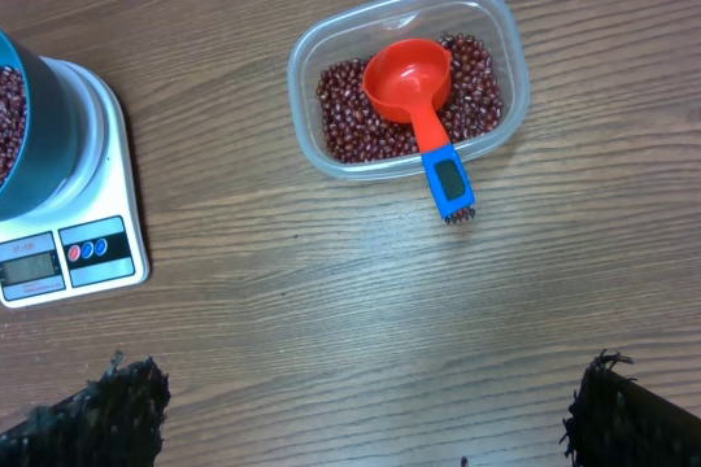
The scoop at column 406, row 79: how far above or below the gripper axis, as the wrist camera sees it in m? -> up by 0.043
From the wrist camera view, how far is the bowl at column 360, row 31 from the fingertips in m? Number only. -> 0.274
From the wrist camera view, how far is the blue handle at column 447, row 175 from the fingertips in m? Number only. -> 0.185
what sideways move puts the gripper in line with the scoop at column 406, row 79 in m? -> right by 0.023
How far does the hand need to go straight ahead to be even with the scoop at column 406, row 79 in m? Number only. -> 0.278
